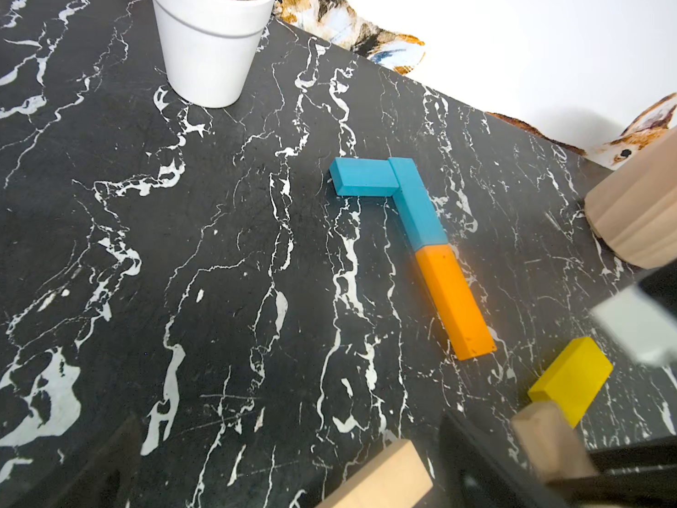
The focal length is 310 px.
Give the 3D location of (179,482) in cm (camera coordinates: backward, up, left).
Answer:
(-14.4, -10.7, 8.0)

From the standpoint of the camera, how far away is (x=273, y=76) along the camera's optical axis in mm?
312

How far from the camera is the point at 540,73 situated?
456 millimetres

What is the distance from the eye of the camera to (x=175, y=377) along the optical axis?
0.532 ft

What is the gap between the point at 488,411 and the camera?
245mm

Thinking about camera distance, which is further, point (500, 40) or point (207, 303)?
point (500, 40)

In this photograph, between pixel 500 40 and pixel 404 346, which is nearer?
pixel 404 346

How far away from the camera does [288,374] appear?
0.19 m

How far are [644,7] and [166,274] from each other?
572mm

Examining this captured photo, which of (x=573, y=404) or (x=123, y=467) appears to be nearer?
(x=123, y=467)

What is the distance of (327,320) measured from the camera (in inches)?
8.63

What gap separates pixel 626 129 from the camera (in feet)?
1.72

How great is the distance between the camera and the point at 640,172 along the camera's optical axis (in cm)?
38.9

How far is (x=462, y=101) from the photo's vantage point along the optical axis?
18.76 inches

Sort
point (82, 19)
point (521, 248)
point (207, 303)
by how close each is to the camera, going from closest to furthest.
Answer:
1. point (207, 303)
2. point (82, 19)
3. point (521, 248)

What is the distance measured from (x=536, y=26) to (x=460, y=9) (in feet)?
0.32

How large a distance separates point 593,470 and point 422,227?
6.86 inches

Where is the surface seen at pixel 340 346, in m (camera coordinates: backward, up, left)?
(-0.215, -0.060, 0.000)

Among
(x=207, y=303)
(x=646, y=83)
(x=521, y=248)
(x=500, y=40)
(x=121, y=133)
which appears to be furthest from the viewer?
(x=646, y=83)

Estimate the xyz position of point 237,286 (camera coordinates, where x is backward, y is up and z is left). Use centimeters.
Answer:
(-20.0, -2.0, 6.9)

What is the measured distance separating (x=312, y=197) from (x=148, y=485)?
0.682 ft

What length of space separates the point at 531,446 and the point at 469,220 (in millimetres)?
194

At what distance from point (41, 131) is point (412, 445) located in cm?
31.1
